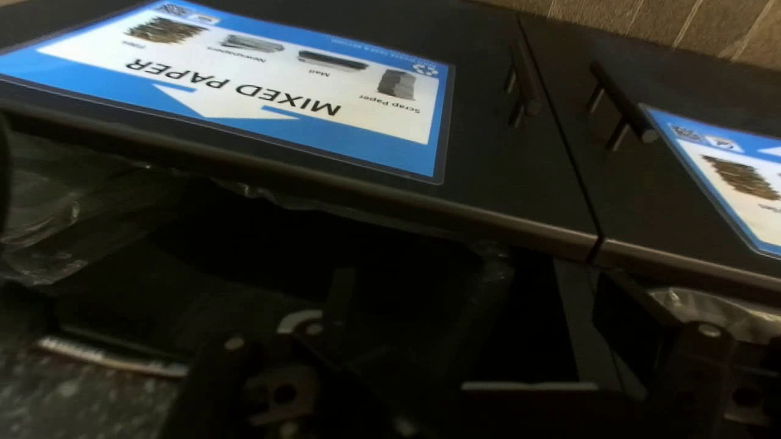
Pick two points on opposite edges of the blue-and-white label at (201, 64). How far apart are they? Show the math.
Real span ≈ 28.1 cm
Edge pixels: (67, 33), (442, 122)
Span in the image = √((442 - 67)² + (122 - 33)²) = 385 px
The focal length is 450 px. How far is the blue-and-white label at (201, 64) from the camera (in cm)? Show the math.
Depth = focal length × real span / span in the image = 450 × 28.1 / 385 = 32.8 cm
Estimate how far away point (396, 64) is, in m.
0.405
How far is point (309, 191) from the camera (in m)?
0.253
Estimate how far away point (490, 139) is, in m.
0.318
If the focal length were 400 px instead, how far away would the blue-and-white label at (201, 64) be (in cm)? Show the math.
Depth = focal length × real span / span in the image = 400 × 28.1 / 385 = 29.2 cm
